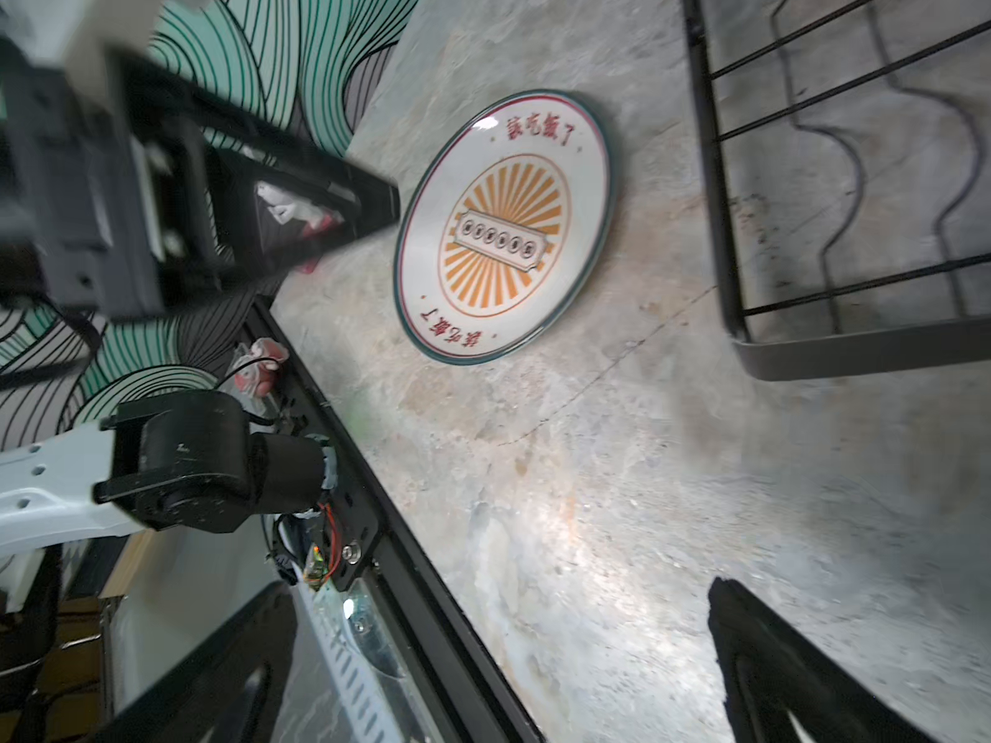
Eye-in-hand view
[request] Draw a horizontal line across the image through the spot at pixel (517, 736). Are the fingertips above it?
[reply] Yes.
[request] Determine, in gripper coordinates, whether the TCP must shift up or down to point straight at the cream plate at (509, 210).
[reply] It's up.
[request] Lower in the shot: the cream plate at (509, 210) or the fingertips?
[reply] The fingertips are lower in the shot.
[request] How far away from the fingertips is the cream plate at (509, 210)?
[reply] My estimate: 281 millimetres.
